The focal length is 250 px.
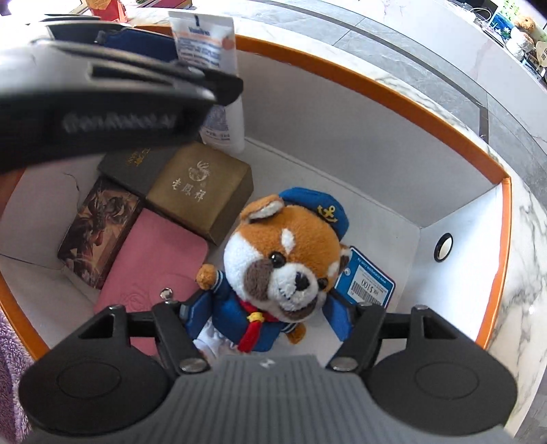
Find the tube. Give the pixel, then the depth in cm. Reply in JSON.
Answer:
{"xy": [205, 44], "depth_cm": 10.7}

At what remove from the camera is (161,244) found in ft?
0.617

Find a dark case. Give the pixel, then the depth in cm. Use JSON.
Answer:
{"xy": [133, 164], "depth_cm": 19.2}

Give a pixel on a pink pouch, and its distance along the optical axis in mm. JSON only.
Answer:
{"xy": [154, 266], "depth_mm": 185}

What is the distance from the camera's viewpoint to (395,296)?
19.5cm

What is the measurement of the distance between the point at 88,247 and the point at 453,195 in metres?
0.292

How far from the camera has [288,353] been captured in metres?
0.185

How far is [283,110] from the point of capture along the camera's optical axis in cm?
17.2

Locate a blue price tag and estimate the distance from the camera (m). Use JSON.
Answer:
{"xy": [369, 283], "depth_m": 0.193}

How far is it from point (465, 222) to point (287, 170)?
0.504 feet

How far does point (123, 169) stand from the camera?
19.1cm

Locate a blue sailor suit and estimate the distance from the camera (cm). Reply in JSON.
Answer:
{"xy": [228, 312], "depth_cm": 13.3}

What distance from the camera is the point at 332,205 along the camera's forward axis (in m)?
0.139

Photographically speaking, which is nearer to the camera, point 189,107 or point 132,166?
point 189,107

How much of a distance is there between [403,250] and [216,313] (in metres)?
0.166

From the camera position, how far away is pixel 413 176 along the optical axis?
6.25 inches

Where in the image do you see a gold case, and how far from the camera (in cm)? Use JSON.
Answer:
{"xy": [202, 191], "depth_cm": 17.6}

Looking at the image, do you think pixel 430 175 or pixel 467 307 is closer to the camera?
pixel 467 307

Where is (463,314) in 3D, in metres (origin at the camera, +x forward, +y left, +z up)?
(0.106, -0.107, -0.046)

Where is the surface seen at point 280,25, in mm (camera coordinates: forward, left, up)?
(922, -45, 972)

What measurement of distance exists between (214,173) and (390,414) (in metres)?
0.175

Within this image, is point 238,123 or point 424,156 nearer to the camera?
point 424,156

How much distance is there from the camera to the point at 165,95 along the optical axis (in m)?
0.068
